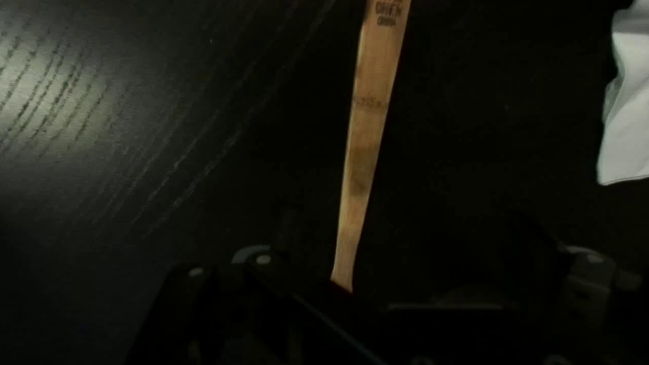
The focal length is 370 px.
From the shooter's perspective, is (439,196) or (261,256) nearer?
(261,256)

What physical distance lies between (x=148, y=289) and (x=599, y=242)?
1.000 ft

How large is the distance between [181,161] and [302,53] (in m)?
0.088

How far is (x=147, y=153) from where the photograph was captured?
0.204 m

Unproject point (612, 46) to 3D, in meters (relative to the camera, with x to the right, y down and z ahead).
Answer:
(0.164, -0.078, 0.213)

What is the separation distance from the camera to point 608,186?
0.807 ft

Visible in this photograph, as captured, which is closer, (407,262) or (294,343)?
(294,343)

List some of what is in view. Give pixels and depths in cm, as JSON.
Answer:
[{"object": "napkin", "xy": [630, 106], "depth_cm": 22.3}, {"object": "wooden spoon", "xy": [366, 136], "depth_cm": 21.1}]

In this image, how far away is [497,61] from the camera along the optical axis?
209 mm

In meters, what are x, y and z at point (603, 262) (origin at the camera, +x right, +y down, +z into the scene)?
(0.084, 0.024, 0.112)

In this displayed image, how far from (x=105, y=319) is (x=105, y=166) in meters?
0.102

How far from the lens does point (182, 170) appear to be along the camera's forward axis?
0.687 ft

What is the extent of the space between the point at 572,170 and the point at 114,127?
0.272 metres

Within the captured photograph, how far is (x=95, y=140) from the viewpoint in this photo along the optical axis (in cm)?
19.8

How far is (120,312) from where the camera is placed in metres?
0.236

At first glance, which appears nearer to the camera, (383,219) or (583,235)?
(383,219)

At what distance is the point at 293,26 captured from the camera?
0.624ft

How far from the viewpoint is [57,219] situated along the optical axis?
211mm
